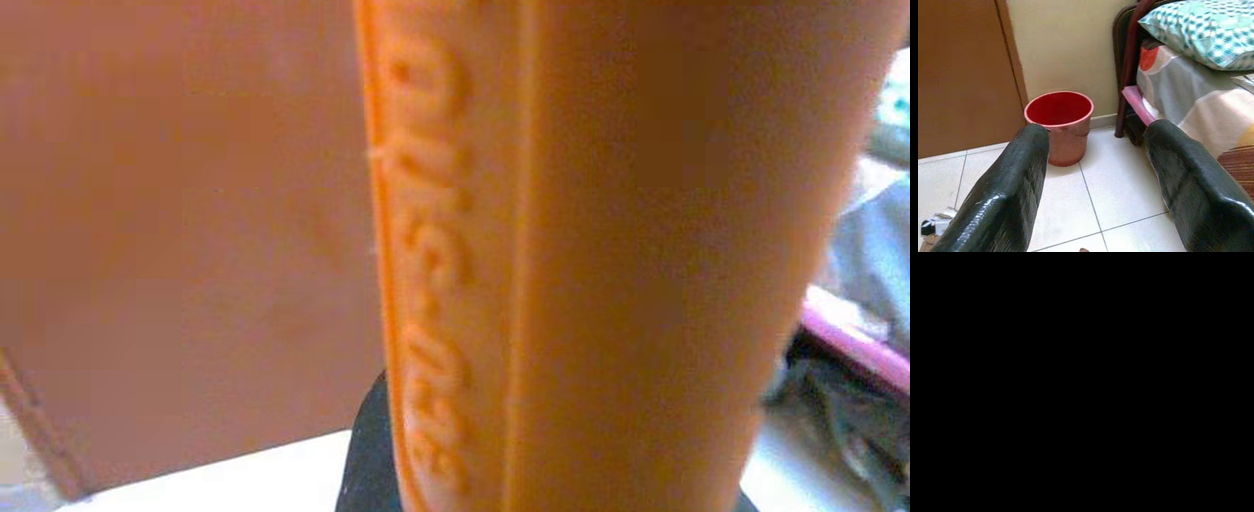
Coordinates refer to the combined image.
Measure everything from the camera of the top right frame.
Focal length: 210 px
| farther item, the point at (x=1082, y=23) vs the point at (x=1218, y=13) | The point at (x=1082, y=23). |
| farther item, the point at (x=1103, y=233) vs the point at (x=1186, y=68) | The point at (x=1103, y=233). |
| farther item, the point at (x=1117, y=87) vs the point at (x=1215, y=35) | The point at (x=1117, y=87). |
